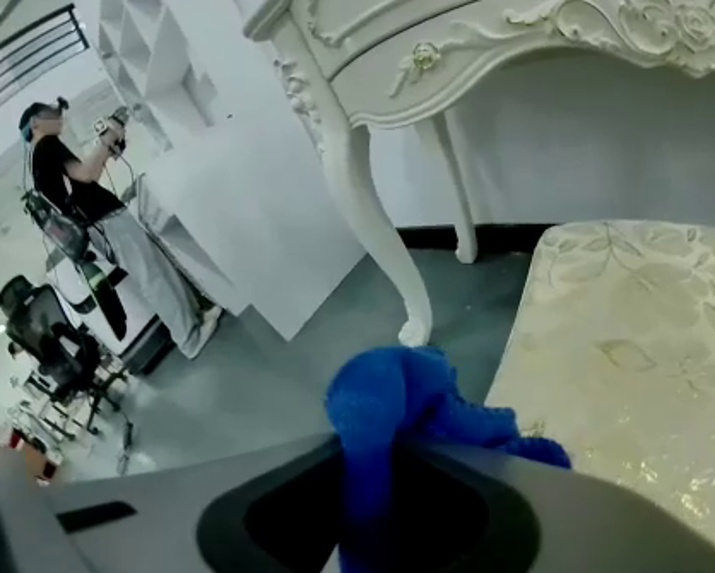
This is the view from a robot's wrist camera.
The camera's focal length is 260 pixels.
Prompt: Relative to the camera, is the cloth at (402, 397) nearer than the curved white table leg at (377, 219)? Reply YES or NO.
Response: YES

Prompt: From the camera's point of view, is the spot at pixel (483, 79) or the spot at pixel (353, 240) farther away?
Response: The spot at pixel (353, 240)

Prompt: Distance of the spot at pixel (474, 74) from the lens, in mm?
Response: Roughly 197mm

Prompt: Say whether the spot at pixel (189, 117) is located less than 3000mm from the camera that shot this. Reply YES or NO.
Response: YES

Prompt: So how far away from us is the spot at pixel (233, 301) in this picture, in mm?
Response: Roughly 1399mm

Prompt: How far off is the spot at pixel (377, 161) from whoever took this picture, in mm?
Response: Roughly 873mm

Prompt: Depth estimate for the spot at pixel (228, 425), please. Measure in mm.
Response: Roughly 827mm

